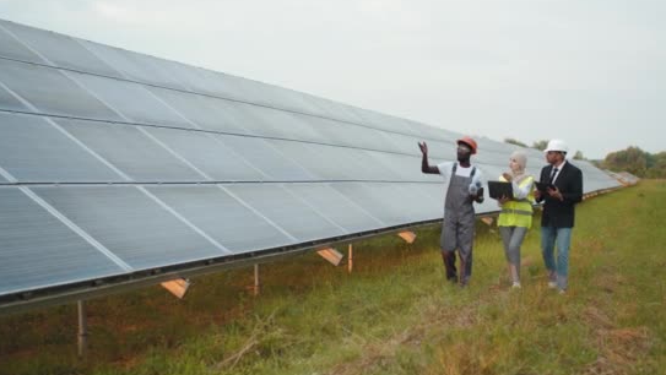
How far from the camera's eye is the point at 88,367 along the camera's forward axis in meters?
5.11

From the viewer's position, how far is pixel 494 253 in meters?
11.4

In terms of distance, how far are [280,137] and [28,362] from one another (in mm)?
6857

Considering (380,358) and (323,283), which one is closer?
(380,358)

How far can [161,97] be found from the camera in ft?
32.9

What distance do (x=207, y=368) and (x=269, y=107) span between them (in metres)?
8.99

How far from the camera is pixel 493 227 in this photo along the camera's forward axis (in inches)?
701

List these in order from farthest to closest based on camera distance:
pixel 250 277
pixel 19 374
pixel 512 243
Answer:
1. pixel 250 277
2. pixel 512 243
3. pixel 19 374

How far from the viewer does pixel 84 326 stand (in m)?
5.48

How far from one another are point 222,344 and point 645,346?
165 inches

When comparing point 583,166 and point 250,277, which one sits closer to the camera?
point 250,277

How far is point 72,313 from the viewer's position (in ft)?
23.9

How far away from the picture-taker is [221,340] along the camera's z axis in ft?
19.3

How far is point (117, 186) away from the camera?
6.28 m

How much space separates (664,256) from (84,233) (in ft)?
36.3

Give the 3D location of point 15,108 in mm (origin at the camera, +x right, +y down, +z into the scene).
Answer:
(-3783, -943, 6787)

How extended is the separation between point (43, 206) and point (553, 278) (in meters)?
6.53

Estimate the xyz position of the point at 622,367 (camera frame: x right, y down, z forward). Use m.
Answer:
(2.51, 1.56, 4.87)

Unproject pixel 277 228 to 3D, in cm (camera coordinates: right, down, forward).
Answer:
(-71, 53, 730)

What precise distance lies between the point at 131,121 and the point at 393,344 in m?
5.17

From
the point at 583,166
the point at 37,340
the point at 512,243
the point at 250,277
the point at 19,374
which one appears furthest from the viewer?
the point at 583,166

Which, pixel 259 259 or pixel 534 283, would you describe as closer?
pixel 259 259

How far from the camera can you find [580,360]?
16.3 feet
